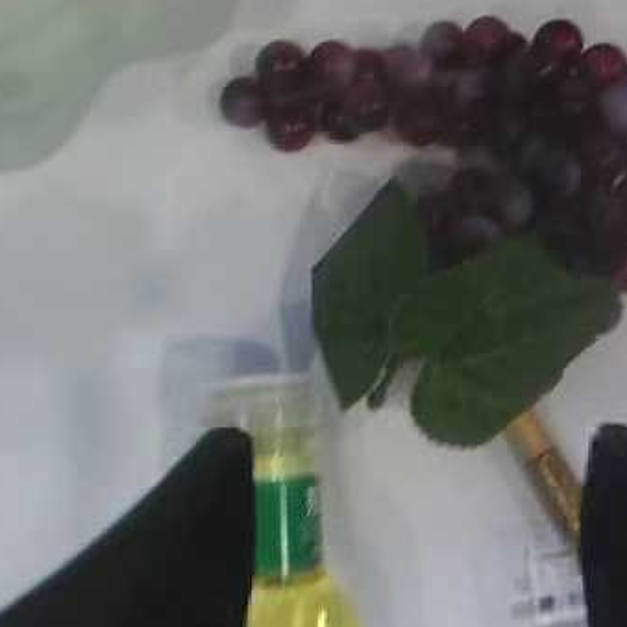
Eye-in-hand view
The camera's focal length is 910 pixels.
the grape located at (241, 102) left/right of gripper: left
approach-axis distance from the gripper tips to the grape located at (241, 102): 9 in
